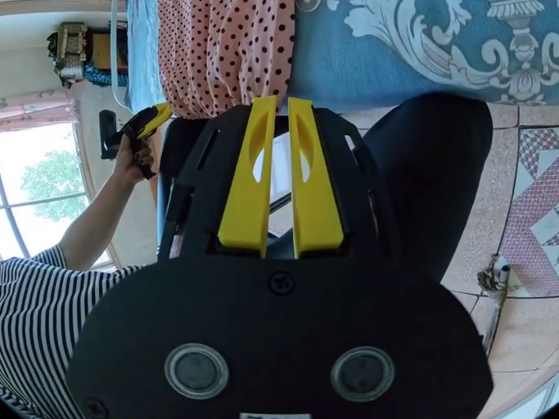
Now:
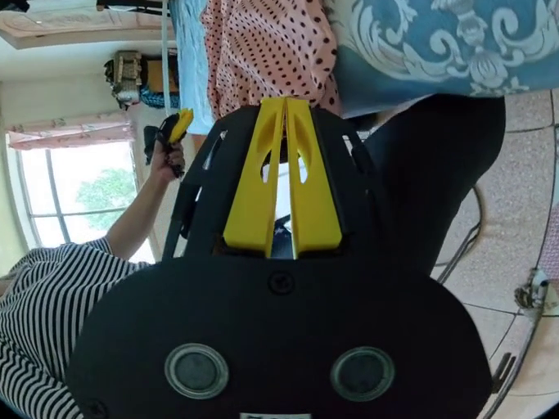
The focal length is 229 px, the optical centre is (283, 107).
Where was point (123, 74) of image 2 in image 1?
[67, 49]
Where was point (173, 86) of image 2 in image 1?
[120, 63]
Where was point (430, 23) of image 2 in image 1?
[485, 30]
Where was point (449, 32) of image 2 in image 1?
[503, 43]
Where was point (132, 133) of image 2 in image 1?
[75, 114]
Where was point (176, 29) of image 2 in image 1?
[128, 0]
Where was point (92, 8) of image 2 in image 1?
out of view
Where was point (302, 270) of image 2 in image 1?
on the gripper
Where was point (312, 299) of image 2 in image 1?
on the gripper
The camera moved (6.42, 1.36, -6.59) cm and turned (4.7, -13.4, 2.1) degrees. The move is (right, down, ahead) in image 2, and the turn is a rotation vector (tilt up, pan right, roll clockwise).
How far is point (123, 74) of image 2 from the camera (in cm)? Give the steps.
In image 1: (67, 49)
Lens distortion: too large to triangulate
Depth ≈ 255.8 cm
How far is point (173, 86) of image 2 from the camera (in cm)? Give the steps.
In image 1: (120, 63)
Lens distortion: too large to triangulate
Depth ≈ 304.2 cm
